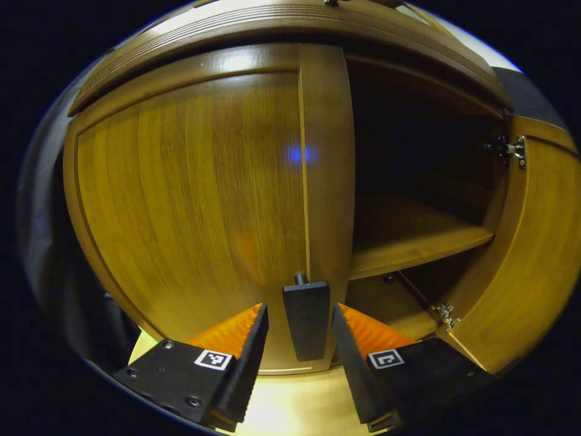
Quick one: depth of the point at (297, 272)? Answer in a sentence.
Answer:
It's about 13.4 cm away.
Camera-to-point at (182, 118) range? Tell me briefly.
Answer:
Roughly 8.4 cm.
How far away from the viewer does the point at (278, 86) sit? Answer in a sentence.
Answer:
It's about 8.1 cm away.
How far into the scene is the point at (249, 155), counting from the camera? Tell me briefly.
Answer:
9.8 cm from the camera.
Where along the depth axis is the point at (214, 275), counting from the camera? Tell me briefly.
Answer:
Approximately 13.2 cm.
The point at (258, 317) is how far from the camera? Tell me briefly.
Answer:
Somewhere near 11.3 cm.
